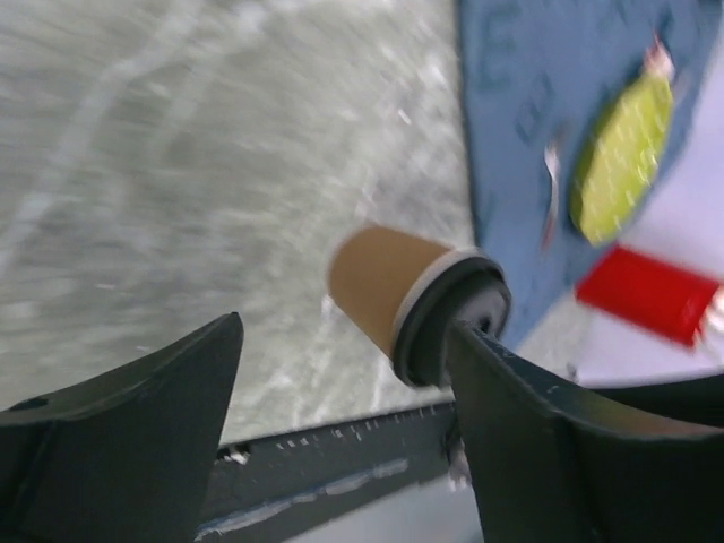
distance camera to pixel (32, 376) ... 21.5 centimeters
lens-to-pixel (86, 197) distance ... 19.9 centimeters
pixel (160, 50) camera range ... 19.5 centimeters
pixel (559, 183) camera distance ... 46.8 centimeters
